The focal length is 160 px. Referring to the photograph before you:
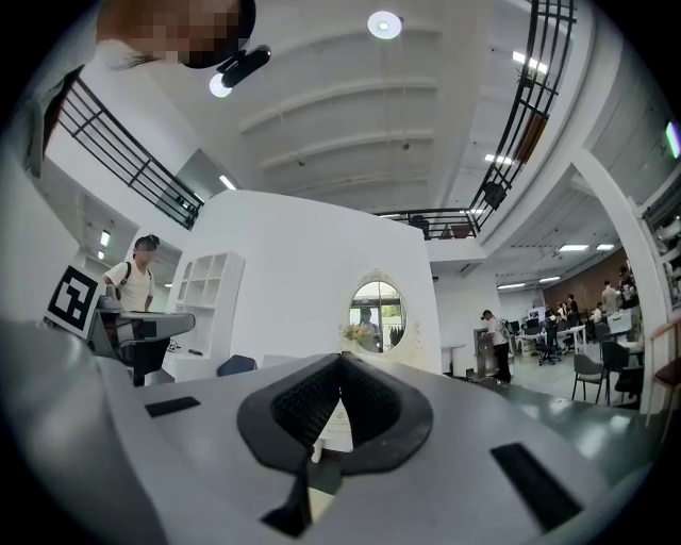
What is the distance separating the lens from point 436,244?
281.0cm

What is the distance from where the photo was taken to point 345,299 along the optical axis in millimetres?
1290

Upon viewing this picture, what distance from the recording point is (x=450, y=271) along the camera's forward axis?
3841 millimetres

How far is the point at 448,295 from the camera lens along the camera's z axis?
12.059 ft

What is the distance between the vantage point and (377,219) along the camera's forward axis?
5.006 ft

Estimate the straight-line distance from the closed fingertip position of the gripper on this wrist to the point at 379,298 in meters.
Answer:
1.191

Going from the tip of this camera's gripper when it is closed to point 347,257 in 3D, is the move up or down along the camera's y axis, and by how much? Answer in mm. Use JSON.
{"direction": "up", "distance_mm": 211}

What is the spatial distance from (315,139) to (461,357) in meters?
6.889

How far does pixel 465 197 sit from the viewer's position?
454.7 cm

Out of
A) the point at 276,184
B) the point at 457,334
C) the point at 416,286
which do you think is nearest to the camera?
the point at 416,286

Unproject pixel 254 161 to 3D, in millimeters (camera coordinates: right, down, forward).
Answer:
(-2849, -3728, 4252)

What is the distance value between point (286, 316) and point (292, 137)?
5015 mm

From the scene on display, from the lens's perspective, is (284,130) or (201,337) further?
(284,130)

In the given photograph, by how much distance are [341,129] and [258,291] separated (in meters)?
4.743

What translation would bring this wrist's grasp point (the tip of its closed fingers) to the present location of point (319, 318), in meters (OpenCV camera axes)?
(-0.174, 0.308, 1.181)

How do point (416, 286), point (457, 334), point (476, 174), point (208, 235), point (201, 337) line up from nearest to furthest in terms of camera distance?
point (416, 286) < point (201, 337) < point (208, 235) < point (457, 334) < point (476, 174)

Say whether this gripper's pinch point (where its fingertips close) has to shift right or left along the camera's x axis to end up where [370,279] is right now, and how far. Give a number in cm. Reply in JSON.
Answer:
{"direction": "right", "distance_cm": 24.1}

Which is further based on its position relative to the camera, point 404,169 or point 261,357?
point 404,169

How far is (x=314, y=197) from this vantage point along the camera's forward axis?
5.725m

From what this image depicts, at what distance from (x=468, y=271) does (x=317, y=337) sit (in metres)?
4.141

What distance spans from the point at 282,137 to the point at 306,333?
17.229ft

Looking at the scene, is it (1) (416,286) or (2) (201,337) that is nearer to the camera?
(1) (416,286)

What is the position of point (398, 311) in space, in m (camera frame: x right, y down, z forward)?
(0.436, 0.281, 1.184)

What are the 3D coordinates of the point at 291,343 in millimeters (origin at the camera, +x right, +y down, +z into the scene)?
(-432, 583, 1276)

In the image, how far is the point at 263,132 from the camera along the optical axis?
3441 mm

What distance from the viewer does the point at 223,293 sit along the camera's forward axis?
1.420 metres

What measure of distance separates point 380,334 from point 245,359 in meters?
1.263
